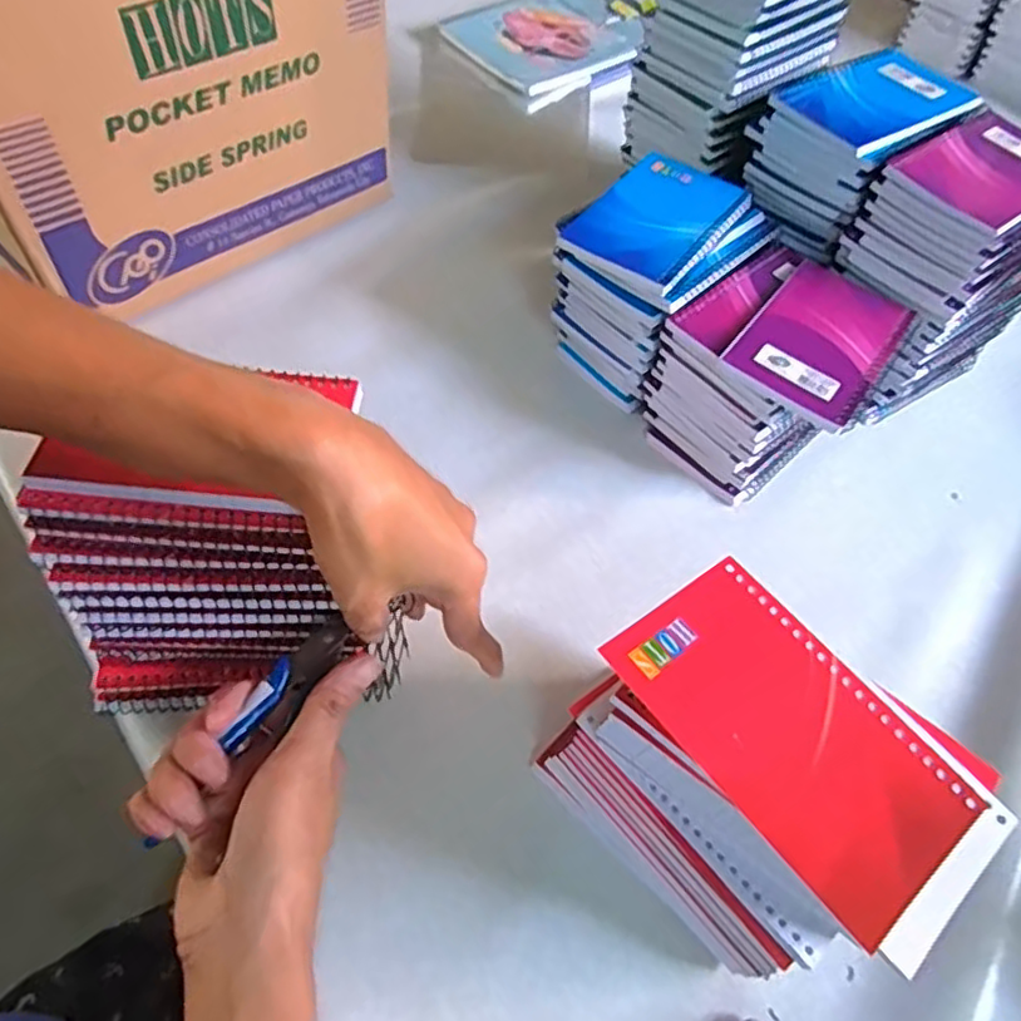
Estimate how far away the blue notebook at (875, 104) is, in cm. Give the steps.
Endpoints: (771, 98), (979, 104)
Real size ≈ 14.6 cm
Size in the image = √((979 − 771)² + (104 − 98)²) = 208 px
Focal length ≈ 740 px
Distance from the camera = focal length × real size / size in the image = 740 × 14.6 / 208 = 51.9 cm
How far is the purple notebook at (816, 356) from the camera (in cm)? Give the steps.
Endpoints: (851, 280), (776, 402)
Real size ≈ 9.0 cm
Size in the image = √((851 − 776)² + (402 − 280)²) = 143 px
Distance from the camera = focal length × real size / size in the image = 740 × 9.0 / 143 = 46.6 cm
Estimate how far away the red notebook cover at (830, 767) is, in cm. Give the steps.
Endpoints: (636, 621), (964, 898)
Real size ≈ 16.2 cm
Size in the image = √((964 − 636)² + (898 − 621)²) = 429 px
Distance from the camera = focal length × real size / size in the image = 740 × 16.2 / 429 = 27.9 cm
